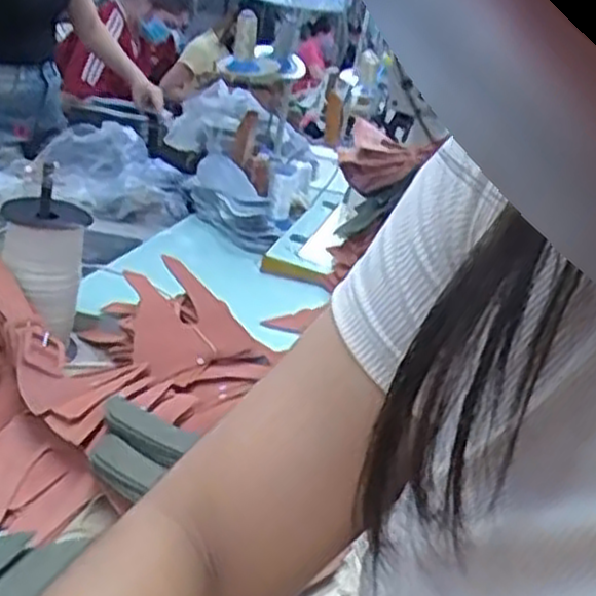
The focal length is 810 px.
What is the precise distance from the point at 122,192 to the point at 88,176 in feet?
0.23

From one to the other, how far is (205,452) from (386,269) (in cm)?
10.6

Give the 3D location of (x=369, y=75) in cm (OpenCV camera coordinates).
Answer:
(20.9, -65.3, 239.2)

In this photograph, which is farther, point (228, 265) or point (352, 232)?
point (228, 265)

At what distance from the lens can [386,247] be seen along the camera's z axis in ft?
1.04

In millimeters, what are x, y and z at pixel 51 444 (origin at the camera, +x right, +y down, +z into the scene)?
(-219, 130, 714)

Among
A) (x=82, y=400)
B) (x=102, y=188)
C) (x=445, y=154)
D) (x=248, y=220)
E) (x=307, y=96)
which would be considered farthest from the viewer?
(x=307, y=96)

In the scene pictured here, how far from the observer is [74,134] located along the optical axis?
149.9cm

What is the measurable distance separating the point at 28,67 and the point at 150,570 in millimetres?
1795

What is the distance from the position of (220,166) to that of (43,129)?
0.65 meters

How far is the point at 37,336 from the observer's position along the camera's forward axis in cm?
78.8

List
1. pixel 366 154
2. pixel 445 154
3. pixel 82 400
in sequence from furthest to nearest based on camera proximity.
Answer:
1. pixel 366 154
2. pixel 82 400
3. pixel 445 154

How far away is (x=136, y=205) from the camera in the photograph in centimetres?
150.4

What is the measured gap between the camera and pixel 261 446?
31.6 cm

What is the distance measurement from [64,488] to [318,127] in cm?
231.3

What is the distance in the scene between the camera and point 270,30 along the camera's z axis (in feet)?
5.75

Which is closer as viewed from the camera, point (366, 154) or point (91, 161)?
point (366, 154)

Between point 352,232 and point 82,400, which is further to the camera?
point 352,232

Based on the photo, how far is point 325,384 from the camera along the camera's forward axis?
31.6 centimetres

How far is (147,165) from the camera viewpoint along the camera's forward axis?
156.3 centimetres

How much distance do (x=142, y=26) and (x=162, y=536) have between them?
2531mm

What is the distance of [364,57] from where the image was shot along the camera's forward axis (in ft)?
7.88

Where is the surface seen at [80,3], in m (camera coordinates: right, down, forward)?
(-0.550, -0.747, 2.020)
